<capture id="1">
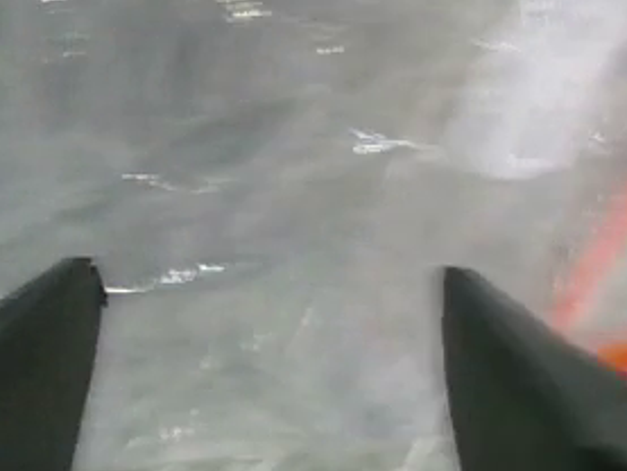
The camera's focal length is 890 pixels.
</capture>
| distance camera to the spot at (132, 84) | 0.219m |
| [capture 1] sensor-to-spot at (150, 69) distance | 0.219m |
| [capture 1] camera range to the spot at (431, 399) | 0.342m |
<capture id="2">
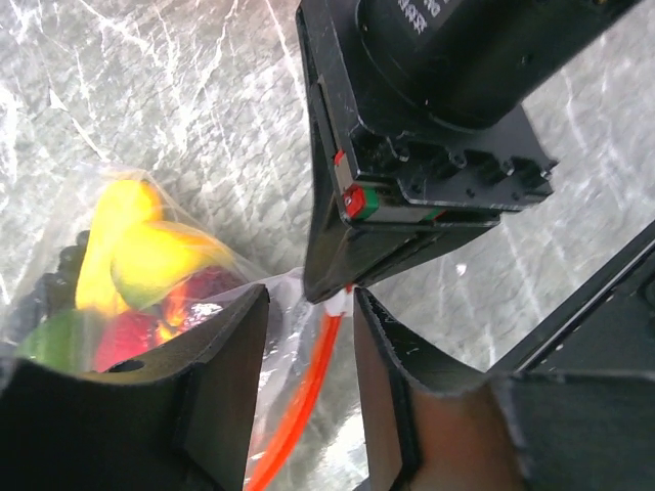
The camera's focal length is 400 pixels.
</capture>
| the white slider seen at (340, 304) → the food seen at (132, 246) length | 0.153m |
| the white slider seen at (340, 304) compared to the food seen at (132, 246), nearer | the white slider |
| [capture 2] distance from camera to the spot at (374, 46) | 0.109m |
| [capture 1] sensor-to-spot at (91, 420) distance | 0.275m |
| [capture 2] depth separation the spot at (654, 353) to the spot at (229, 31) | 0.057m |
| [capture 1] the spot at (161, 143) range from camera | 0.232m |
